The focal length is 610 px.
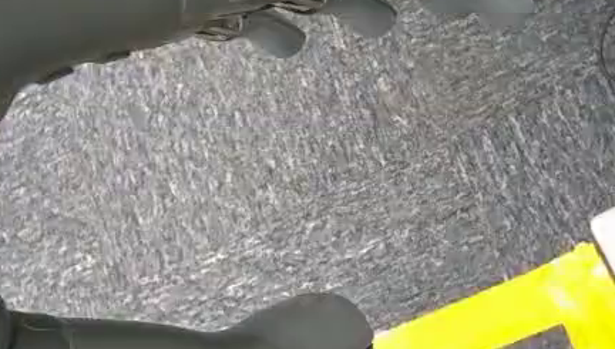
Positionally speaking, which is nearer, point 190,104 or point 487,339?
point 487,339

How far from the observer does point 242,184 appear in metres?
0.741

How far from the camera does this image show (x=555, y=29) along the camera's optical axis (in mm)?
618

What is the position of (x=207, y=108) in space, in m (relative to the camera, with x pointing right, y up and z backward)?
(-0.122, 0.082, -0.773)

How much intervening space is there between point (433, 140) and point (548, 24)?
0.572 ft

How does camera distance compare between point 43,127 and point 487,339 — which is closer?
point 487,339

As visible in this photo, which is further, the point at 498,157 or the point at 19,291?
the point at 19,291

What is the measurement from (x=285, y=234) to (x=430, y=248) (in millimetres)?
170

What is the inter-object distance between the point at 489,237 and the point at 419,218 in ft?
0.251

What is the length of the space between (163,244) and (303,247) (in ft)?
0.612

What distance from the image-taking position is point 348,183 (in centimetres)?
68.8

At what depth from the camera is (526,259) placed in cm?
60.2

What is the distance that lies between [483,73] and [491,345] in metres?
0.285

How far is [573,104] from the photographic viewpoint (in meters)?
0.602

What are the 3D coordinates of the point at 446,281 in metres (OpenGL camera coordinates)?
(0.146, -0.112, -0.631)

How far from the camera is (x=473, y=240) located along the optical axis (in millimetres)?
625

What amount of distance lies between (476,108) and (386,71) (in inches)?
4.42

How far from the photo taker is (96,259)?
80.9cm

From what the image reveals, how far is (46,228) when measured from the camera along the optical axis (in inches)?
33.28

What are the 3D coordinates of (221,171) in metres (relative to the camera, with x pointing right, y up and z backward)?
(-0.101, 0.004, -0.755)

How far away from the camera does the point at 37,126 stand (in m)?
0.873
